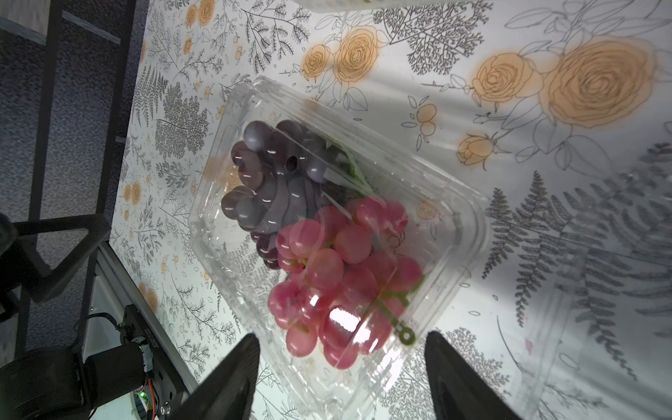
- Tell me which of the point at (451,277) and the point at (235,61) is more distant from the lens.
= point at (235,61)
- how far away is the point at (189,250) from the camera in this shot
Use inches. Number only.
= 12.3
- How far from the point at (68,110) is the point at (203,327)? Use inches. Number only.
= 18.0
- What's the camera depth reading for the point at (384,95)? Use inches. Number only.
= 6.9
